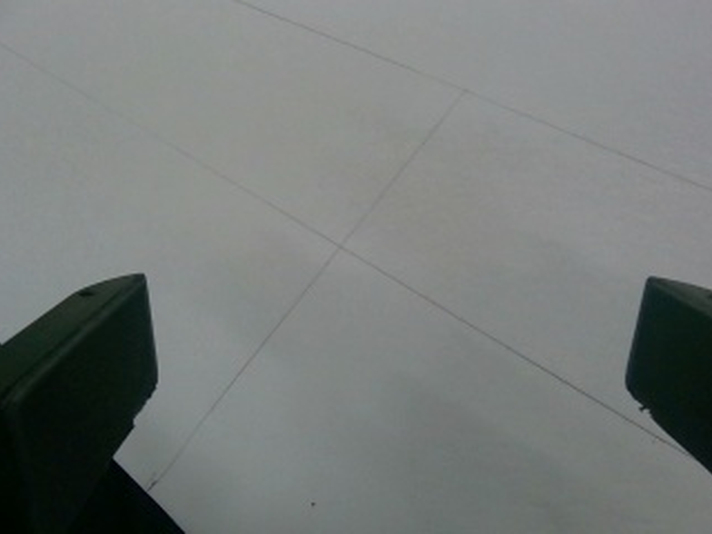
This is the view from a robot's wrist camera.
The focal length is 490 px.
1. From the camera, how far is the surface at 303,506?
[1] 46.3 centimetres
[2] 80.6 centimetres
[3] 26.6 centimetres
[4] 15.3 centimetres
[4]
2. From this vantage point, how far off is the white mat near 408,167?
[1] 20.3 centimetres
[2] 50.1 centimetres
[3] 12.9 centimetres
[4] 31.9 centimetres
[1]
3. As seen in the photo, which lies farther from the camera: the surface at 497,277 or the surface at 74,63?
[1] the surface at 497,277
[2] the surface at 74,63
[2]
